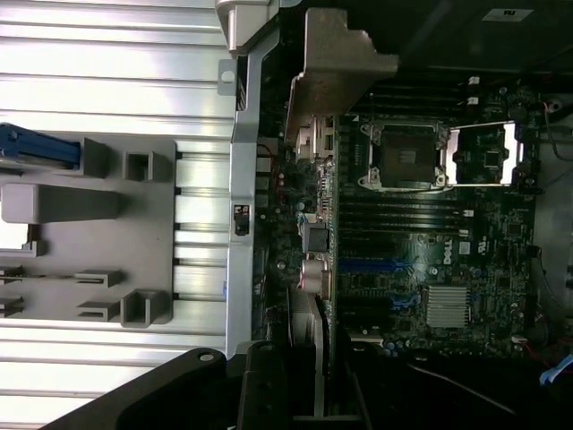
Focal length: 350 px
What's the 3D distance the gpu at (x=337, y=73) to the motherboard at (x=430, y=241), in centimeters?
Approximately 32.8 cm.

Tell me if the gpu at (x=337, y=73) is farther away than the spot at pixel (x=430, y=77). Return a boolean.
False

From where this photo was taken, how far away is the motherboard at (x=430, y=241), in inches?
Around 14.9 in.

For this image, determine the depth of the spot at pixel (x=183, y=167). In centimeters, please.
Somewhere near 39.4 cm.

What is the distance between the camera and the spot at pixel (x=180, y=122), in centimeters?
Estimated at 39.2 cm.

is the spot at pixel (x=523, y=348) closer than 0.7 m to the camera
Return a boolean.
True

